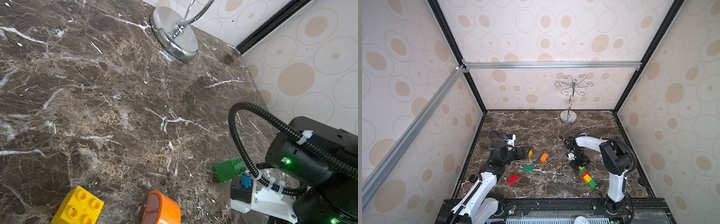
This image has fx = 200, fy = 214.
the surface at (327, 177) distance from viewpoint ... 27.8 centimeters
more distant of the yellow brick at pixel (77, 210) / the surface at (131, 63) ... the surface at (131, 63)
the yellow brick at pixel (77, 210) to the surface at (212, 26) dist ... 73.1 centimeters
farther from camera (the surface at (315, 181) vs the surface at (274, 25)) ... the surface at (274, 25)
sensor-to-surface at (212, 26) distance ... 76.8 centimeters
